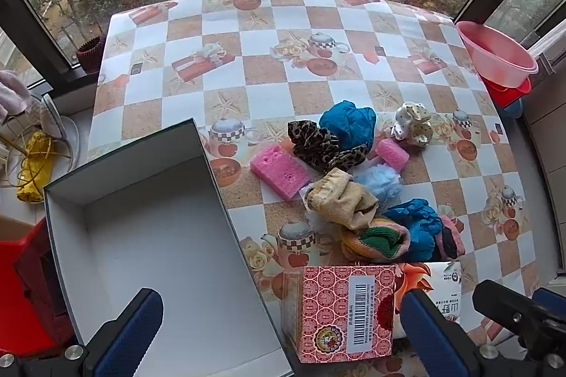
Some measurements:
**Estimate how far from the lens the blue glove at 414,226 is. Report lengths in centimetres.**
31.9 cm, roughly.

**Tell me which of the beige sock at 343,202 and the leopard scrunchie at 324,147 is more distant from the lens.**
It would be the leopard scrunchie.

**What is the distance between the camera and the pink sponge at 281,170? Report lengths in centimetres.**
About 35.5 cm.

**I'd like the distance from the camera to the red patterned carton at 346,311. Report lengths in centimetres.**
20.1 cm from the camera.

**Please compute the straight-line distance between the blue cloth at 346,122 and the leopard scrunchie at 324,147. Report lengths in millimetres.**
roughly 50 mm

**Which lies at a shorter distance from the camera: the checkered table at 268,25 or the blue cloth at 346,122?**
I'd say the blue cloth.

